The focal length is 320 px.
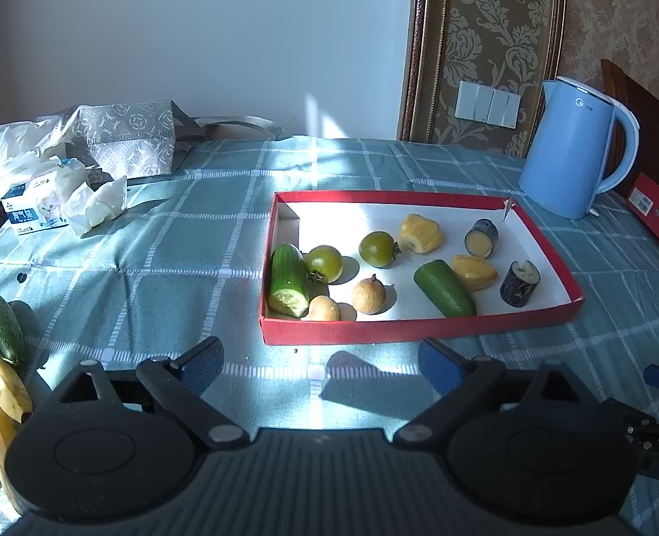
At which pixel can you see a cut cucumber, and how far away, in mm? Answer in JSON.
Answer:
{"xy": [288, 279], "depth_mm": 254}

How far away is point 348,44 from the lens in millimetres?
585

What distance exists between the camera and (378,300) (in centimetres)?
26.2

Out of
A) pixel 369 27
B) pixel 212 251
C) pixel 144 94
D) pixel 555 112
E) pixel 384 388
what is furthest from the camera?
pixel 144 94

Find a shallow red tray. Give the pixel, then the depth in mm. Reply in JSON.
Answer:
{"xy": [418, 329], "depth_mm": 243}

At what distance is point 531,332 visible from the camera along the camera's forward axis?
26.6 cm

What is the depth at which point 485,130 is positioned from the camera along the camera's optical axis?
664mm

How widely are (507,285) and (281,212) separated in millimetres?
262

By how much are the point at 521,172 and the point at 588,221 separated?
0.588 ft

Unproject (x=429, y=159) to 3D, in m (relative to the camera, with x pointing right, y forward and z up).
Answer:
(0.187, 0.559, 0.200)

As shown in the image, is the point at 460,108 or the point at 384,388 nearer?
the point at 384,388

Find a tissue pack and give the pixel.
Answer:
(36, 208)

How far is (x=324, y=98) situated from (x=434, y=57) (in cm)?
27.3

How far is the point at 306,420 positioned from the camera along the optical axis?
203mm

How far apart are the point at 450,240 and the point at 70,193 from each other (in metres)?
0.514

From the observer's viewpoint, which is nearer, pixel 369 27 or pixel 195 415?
pixel 195 415

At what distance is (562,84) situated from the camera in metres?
0.358

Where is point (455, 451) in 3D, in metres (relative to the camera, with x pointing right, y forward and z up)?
(0.024, 0.050, -0.034)

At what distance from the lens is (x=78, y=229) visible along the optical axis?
32.1 centimetres

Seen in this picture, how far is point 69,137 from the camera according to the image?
36.7 centimetres
